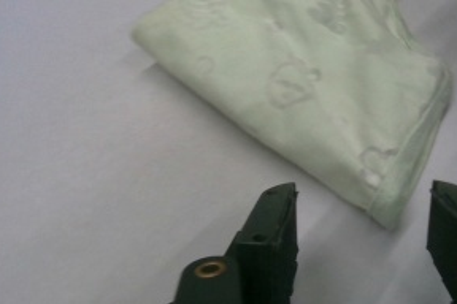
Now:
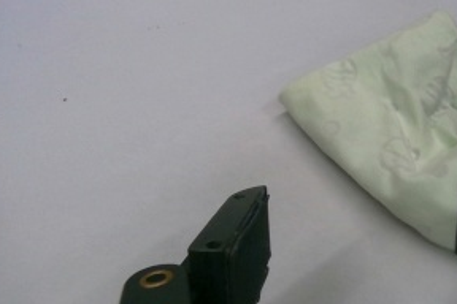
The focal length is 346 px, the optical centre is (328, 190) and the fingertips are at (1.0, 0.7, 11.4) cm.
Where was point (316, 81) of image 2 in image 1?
[176, 11]
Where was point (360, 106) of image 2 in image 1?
[236, 33]
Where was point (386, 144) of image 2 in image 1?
[274, 74]
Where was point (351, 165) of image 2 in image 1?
[234, 108]
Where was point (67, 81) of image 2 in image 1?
out of view
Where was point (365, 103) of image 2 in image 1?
[242, 29]
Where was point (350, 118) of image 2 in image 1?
[226, 49]
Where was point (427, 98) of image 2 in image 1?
[316, 7]
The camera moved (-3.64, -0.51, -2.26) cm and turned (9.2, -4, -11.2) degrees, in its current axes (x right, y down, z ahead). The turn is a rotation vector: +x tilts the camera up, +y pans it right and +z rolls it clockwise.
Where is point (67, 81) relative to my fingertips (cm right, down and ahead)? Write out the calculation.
Match in image 1: out of view, so can't triangulate
Estimated depth ≈ 19.8 cm
Right of the camera ≈ -15.2 cm
Down from the camera ≈ -6.3 cm
From the fingertips = (right, down, depth) - fingertips = (-15.2, -6.3, 19.8) - (1.0, 0.7, 11.4) = (-16.2, -7.0, 8.4) cm
Between the fingers? no
